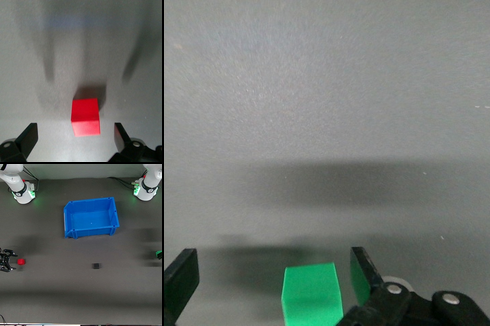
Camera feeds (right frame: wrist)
**Lateral shift needed to align the end effector with the green cube located at x=311, y=293? Answer in a sentence.**
Laterally, the green cube located at x=311, y=293 lies away from the gripper tips by 0.8 inches right.

